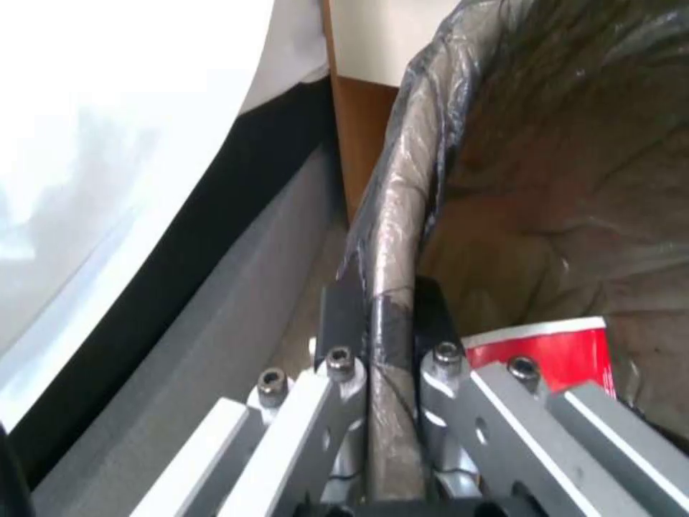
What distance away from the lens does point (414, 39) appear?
0.464 metres

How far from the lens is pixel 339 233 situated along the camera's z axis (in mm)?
760

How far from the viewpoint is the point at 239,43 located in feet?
1.036

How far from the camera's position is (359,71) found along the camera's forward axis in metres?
0.539

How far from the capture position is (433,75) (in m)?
0.125
